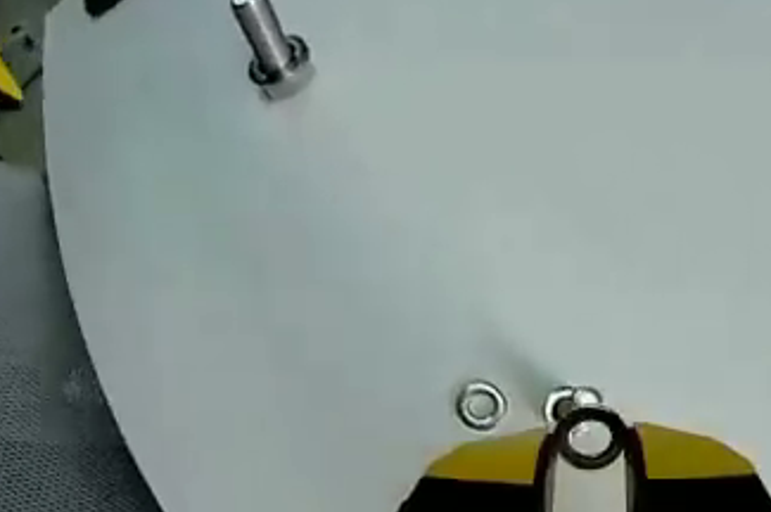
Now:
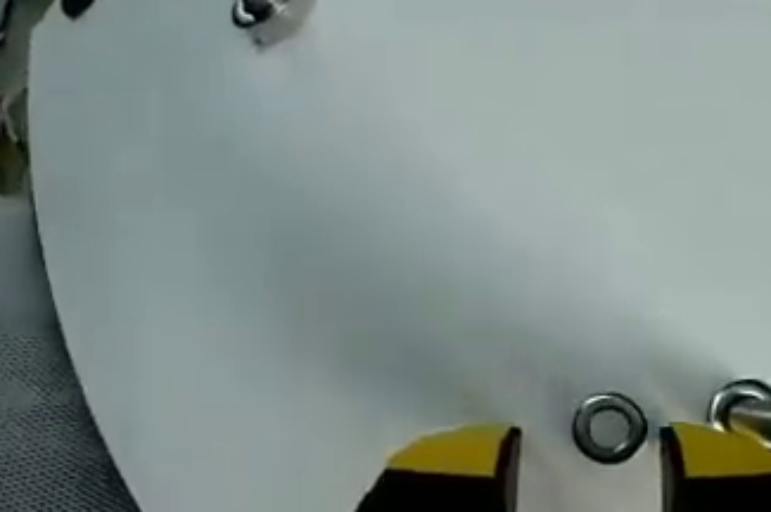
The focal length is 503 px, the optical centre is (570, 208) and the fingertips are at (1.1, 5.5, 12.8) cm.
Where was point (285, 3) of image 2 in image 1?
[293, 70]
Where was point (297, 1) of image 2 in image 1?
[302, 69]
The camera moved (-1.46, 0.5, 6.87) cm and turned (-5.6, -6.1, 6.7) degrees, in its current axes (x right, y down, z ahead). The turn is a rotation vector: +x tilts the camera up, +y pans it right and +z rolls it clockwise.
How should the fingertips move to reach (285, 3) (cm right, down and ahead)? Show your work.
Match in image 1: (293, 70)
Lens distortion: too large to triangulate
Depth ≈ 16.7 cm
Right of the camera ≈ -11.5 cm
Down from the camera ≈ -8.3 cm
From the fingertips = (right, down, depth) - fingertips = (-11.5, -8.3, 16.7) - (1.1, 5.5, 12.8) = (-12.6, -13.8, 3.9) cm
Would closing now pinch that exact spot? no
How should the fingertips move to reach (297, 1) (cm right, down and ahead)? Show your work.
Match in image 1: (302, 69)
Lens distortion: too large to triangulate
Depth ≈ 17.1 cm
Right of the camera ≈ -11.2 cm
Down from the camera ≈ -8.5 cm
From the fingertips = (right, down, depth) - fingertips = (-11.2, -8.5, 17.1) - (1.1, 5.5, 12.8) = (-12.3, -14.0, 4.3) cm
Would closing now pinch that exact spot? no
